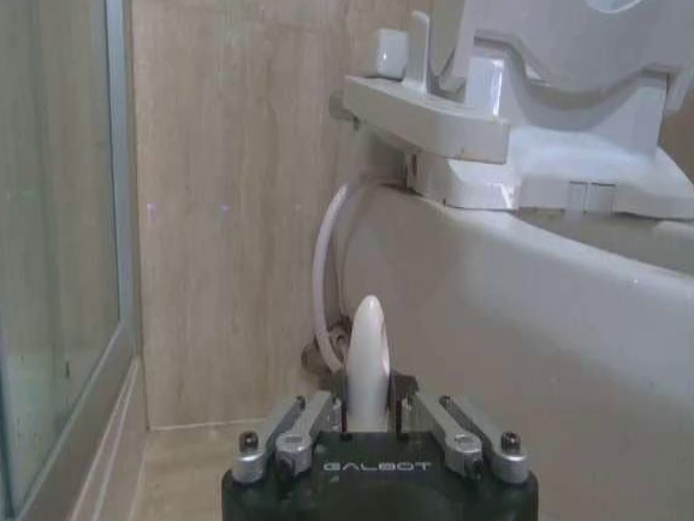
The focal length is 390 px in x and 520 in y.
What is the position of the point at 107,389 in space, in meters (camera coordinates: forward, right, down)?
(0.611, -0.376, 0.151)

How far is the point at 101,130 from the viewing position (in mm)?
609

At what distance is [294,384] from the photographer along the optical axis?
82.1cm

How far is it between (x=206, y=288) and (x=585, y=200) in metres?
0.622

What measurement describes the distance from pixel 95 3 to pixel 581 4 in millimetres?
672

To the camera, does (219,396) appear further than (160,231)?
Yes

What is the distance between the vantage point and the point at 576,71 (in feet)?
1.630

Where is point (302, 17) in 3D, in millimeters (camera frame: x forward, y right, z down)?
(686, -79, -321)

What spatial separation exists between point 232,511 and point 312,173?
670 mm

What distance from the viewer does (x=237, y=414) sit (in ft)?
2.603

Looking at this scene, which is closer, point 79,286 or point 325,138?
point 79,286

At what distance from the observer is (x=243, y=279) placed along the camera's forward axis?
749 mm

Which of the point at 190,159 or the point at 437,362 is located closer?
the point at 437,362

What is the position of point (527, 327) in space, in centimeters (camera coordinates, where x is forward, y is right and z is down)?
(33.3, 15.6, 4.4)

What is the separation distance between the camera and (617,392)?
278 mm

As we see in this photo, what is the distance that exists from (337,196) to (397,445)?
0.424 m

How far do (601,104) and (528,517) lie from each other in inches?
22.03

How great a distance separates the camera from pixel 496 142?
299mm

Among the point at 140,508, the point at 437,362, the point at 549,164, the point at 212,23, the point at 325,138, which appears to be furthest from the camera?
the point at 325,138

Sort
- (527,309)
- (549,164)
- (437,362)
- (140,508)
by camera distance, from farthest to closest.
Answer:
(140,508), (549,164), (437,362), (527,309)

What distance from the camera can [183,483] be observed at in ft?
1.979

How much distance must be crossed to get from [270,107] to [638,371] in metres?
0.610

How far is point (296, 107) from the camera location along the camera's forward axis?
2.354ft
